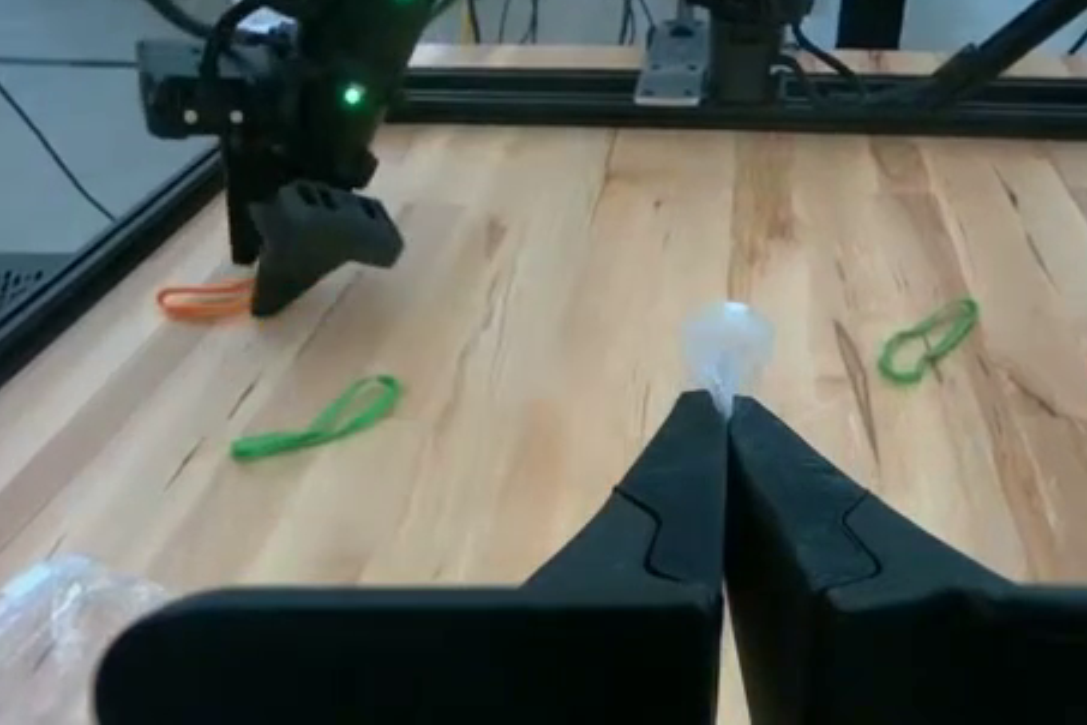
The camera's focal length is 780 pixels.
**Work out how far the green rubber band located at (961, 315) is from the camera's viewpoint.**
Approximately 415 millimeters.

